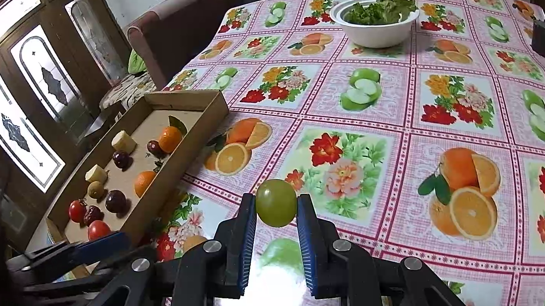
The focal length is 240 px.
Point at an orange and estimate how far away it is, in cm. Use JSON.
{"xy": [232, 158], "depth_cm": 26.3}
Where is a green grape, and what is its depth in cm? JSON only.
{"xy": [275, 197], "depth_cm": 11.4}
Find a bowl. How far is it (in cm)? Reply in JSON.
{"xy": [370, 36], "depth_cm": 30.4}
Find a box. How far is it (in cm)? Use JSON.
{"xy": [152, 111], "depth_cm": 41.6}
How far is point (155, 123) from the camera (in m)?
0.373
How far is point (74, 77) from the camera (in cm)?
214.2
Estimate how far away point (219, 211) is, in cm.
21.8
